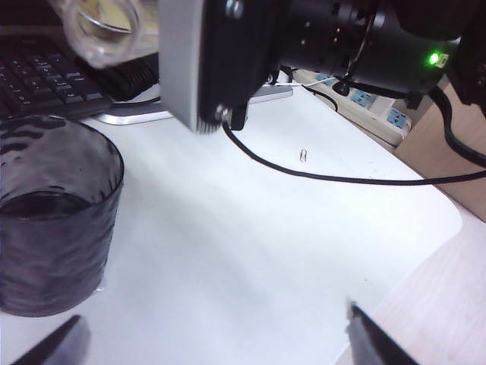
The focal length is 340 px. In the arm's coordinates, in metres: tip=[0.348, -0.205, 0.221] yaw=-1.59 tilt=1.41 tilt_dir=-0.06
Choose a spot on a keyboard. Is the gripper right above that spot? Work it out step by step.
Keyboard: pixel (41, 81)
Spot straight below the gripper: below the picture
Gap right in the picture ~ -0.169 m
Gap up in the picture ~ 0.258 m
Picture right, in the arm's axes = (cos(yaw), sin(yaw)) = (cos(-1.59), sin(-1.59)) = (-0.019, -1.000)
Picture up, in the arm's axes = (-sin(yaw), cos(yaw)) = (1.000, -0.019)
Move = gap right * picture right + gap up * picture up = -0.169 * (-0.019, -1.000) + 0.258 * (1.000, -0.019) = (0.261, 0.164) m
Target = tip + move = (0.348, -0.205) + (0.261, 0.164) = (0.609, -0.041) m
Distance to move = sqrt(0.261**2 + 0.164**2) = 0.308 m
Lined up (within 0.02 m)? 0.308 >= 0.02, so no
